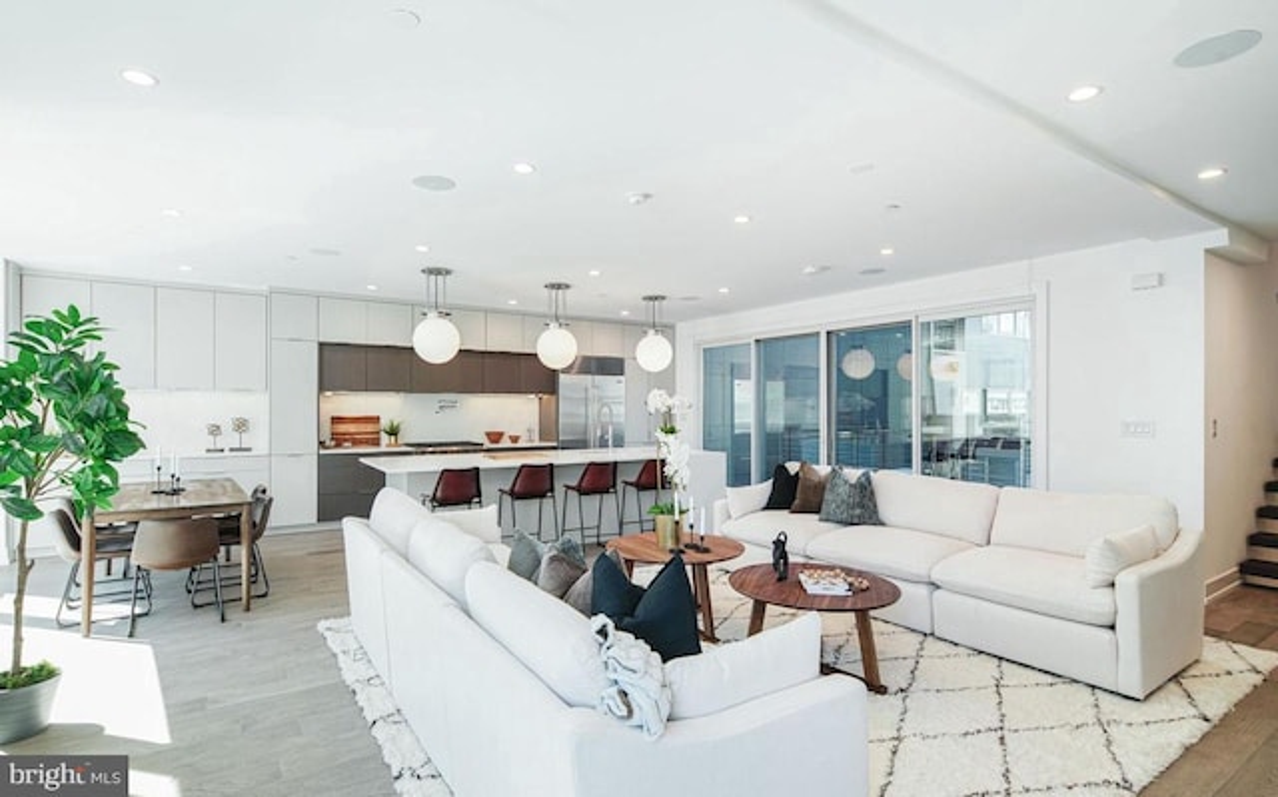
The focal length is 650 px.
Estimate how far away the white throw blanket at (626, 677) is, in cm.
157.2
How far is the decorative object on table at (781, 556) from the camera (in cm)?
356.2
